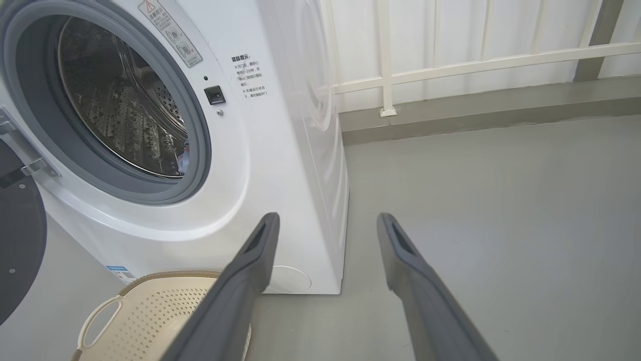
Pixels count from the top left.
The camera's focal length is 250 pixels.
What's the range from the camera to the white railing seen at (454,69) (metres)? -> Close to 0.967 metres.
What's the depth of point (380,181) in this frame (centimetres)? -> About 85.2 centimetres.
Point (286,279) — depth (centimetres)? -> The depth is 49.6 centimetres.
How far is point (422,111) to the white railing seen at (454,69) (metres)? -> That's roughly 0.193 metres.
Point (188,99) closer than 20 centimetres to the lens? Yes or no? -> no
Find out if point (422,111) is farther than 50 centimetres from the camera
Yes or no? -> yes
